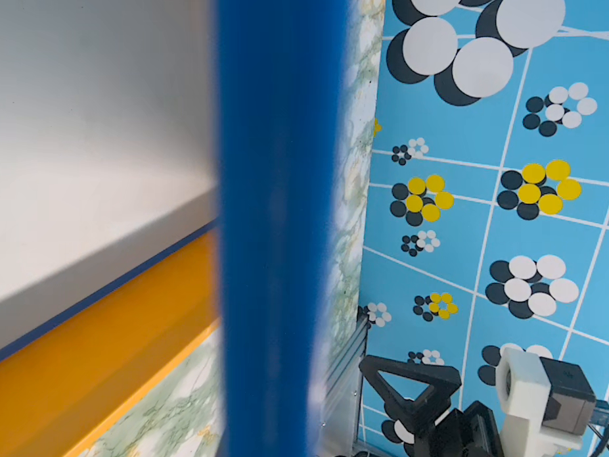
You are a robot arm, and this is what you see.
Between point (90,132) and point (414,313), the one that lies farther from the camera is point (414,313).
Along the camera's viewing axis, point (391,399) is 0.41 meters out.
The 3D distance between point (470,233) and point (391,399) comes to 0.40 meters.
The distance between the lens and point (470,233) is 0.74 meters.
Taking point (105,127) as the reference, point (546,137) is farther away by 0.41 meters.
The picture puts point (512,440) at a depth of 0.33 meters.
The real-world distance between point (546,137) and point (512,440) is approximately 0.45 meters.
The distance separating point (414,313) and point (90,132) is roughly 0.70 meters.
